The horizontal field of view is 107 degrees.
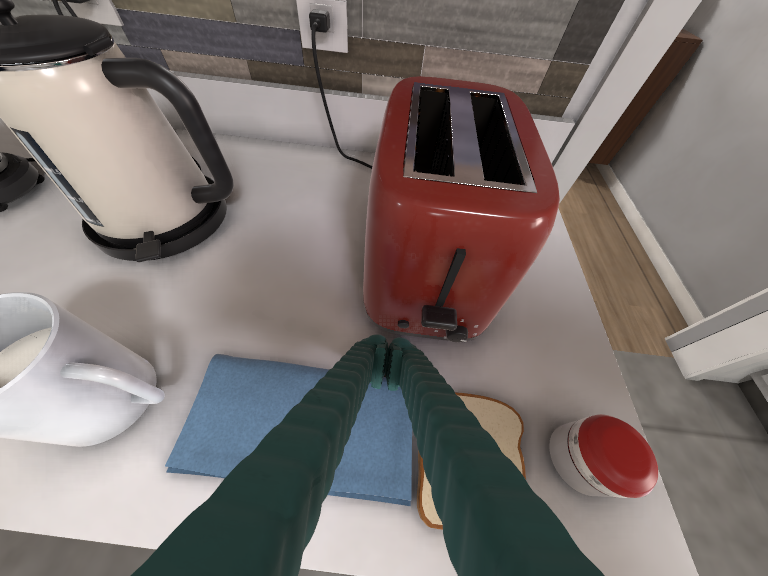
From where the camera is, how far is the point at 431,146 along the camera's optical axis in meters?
0.373

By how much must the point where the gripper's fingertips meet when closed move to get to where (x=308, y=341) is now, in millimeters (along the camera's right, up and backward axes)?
(-93, 11, -45)

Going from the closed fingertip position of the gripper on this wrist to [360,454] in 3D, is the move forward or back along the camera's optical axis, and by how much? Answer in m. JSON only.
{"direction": "back", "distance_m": 0.026}

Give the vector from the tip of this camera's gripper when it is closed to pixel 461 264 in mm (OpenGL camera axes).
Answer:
(59, 94, 66)

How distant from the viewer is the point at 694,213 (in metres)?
1.545

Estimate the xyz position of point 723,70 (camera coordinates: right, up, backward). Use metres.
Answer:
(1.779, 1.140, -1.489)

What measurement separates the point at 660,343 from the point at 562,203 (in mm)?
1076

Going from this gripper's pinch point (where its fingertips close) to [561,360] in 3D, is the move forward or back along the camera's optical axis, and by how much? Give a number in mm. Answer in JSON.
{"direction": "forward", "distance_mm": 53}

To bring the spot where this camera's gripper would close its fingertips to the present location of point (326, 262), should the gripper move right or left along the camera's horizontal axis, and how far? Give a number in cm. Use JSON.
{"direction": "left", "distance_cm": 8.6}

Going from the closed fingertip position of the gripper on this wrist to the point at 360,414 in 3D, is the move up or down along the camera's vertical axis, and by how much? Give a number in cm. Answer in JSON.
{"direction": "down", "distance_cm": 5.3}

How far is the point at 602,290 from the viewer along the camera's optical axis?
5.235 ft

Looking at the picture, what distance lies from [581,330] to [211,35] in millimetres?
722

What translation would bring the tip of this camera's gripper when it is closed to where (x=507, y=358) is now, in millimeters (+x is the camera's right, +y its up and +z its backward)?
(146, -10, -49)

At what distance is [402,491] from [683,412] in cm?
165.7

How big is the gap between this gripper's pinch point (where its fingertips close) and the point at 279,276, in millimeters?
197

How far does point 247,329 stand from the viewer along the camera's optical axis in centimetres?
34.2

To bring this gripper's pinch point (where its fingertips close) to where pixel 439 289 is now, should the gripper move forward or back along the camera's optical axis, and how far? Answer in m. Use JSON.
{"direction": "back", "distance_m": 0.031}

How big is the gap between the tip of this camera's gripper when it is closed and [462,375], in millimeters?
97

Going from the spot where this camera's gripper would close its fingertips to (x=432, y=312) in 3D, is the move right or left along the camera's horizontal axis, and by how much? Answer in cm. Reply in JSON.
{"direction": "right", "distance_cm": 4.3}

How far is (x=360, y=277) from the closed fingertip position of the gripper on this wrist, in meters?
0.142
